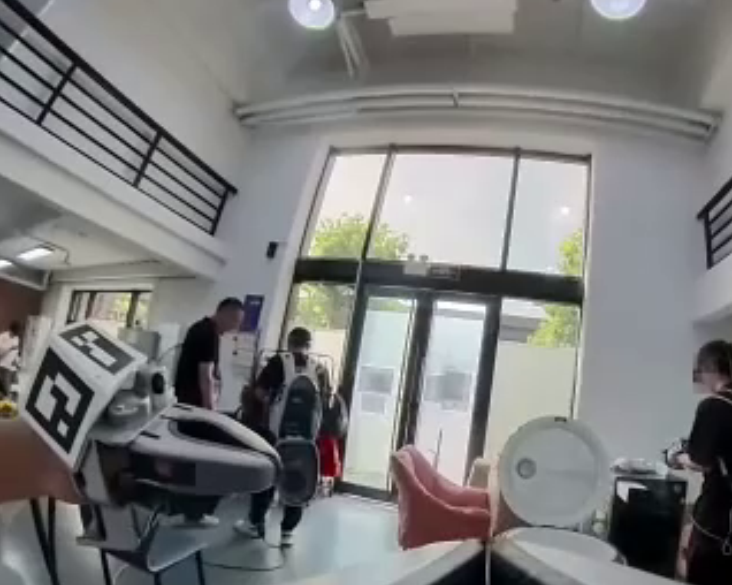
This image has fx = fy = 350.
Operator: The spot at pixel <710, 272> closer than the spot at pixel <367, 321>?
Robot: yes
Operator: Is the spot at pixel <661, 328> nearer to the camera than the spot at pixel <661, 166>, or the other way round? Answer in a sentence.
Robot: The spot at pixel <661, 328> is closer.
Operator: Can you tell me whether the spot at pixel <634, 109> or the spot at pixel <710, 84> is closer to the camera? Answer in a sentence.
Robot: The spot at pixel <710, 84> is in front.
